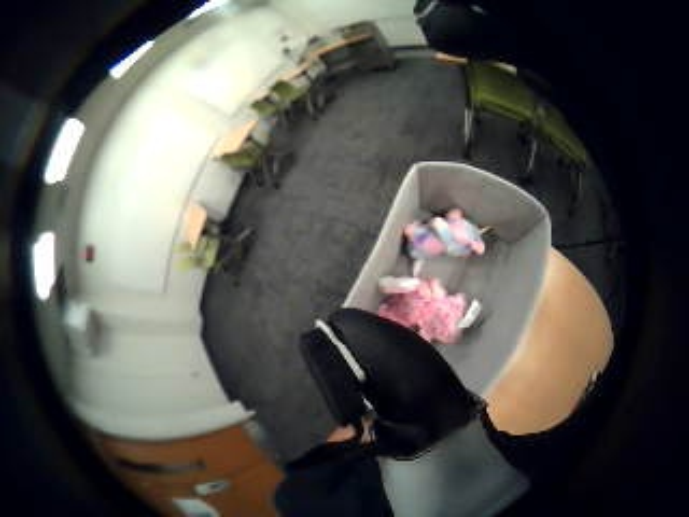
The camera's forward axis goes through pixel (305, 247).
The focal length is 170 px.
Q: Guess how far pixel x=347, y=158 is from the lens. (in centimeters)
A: 142.6 centimeters
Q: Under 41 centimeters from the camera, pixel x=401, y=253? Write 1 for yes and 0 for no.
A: 1
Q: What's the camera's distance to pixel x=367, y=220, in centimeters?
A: 117.3 centimeters
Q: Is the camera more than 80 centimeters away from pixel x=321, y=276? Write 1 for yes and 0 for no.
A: 1
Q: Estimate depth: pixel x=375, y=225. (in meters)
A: 1.129 meters
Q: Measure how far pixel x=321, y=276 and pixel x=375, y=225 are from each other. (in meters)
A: 0.551 meters
